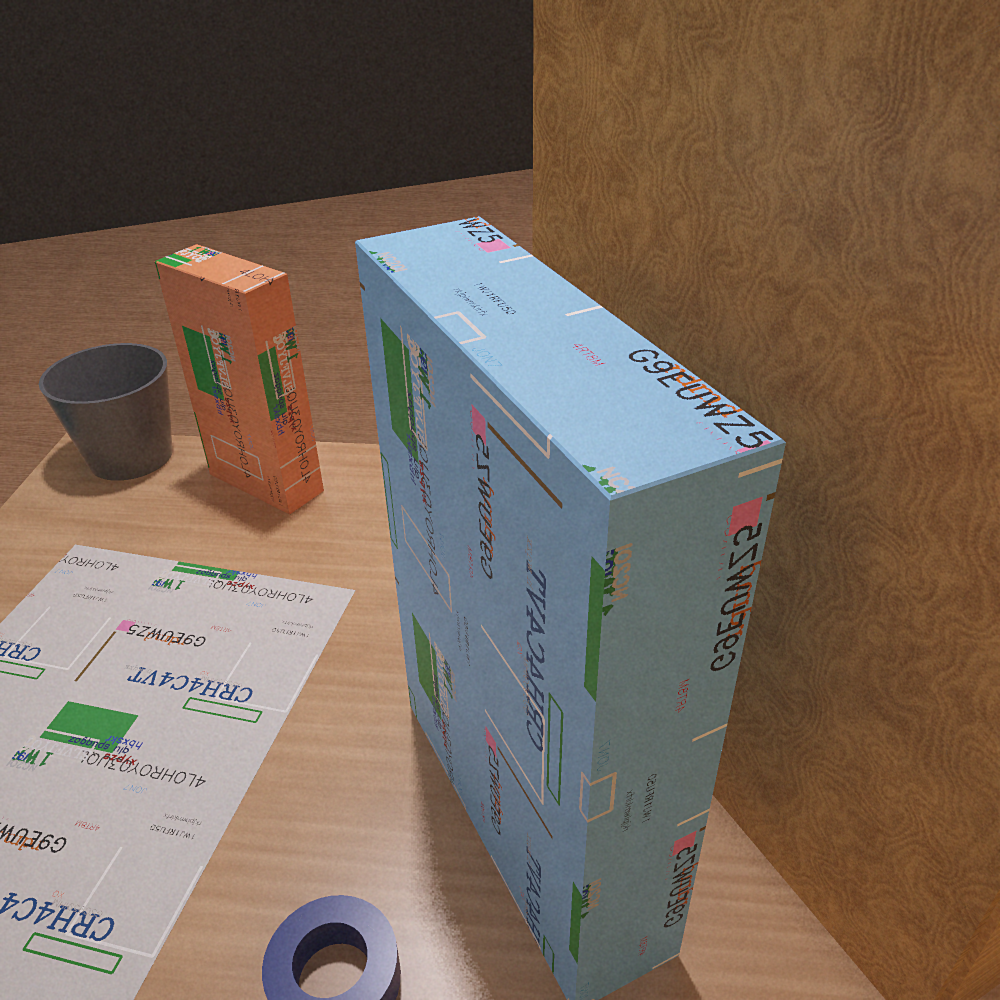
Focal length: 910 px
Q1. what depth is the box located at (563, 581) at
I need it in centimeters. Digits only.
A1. 25.9

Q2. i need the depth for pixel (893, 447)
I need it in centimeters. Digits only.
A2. 29.1

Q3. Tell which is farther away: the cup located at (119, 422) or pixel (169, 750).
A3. cup located at (119, 422)

